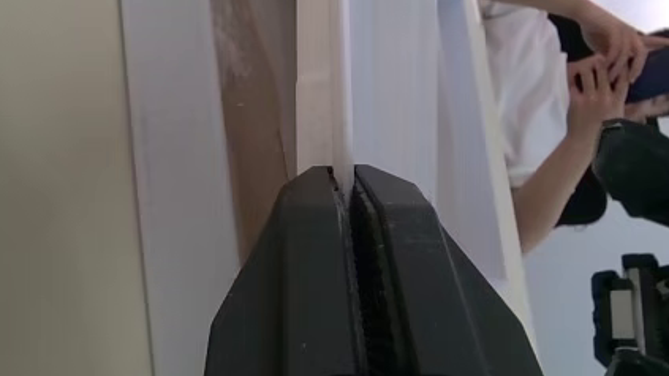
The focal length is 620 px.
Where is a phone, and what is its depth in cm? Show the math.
Location: (665, 78)
Opposite edges: (647, 57), (658, 95)
Span in pixels = sqrt((658 - 647)^2 + (95 - 57)^2) = 40 px
Real span: about 6.0 cm
Distance = focal length * real span / span in pixels = 620 * 6.0 / 40 = 93.0 cm
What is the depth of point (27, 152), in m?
0.125
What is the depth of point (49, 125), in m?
0.132
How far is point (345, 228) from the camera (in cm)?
7.7
